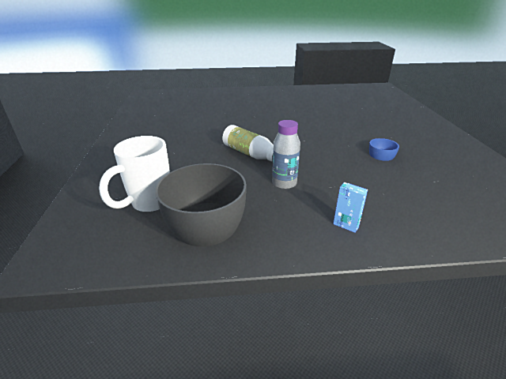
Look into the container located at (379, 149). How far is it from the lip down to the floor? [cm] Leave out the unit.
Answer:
2.0
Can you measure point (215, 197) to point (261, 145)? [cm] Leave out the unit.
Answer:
15.3
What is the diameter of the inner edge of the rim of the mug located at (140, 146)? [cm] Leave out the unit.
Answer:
6.5
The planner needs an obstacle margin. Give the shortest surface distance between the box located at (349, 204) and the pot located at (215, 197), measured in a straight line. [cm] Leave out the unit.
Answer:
12.5
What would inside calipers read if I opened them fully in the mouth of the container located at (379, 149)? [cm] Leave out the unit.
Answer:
4.9
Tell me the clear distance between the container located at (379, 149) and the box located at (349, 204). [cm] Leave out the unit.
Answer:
21.3
